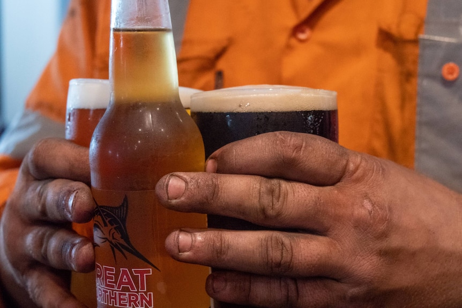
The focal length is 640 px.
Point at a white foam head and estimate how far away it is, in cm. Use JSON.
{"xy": [263, 99], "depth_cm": 36.7}
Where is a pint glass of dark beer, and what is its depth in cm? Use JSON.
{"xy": [262, 113], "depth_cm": 36.7}
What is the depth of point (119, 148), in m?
0.35
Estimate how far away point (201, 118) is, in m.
0.39
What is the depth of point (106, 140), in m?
0.35
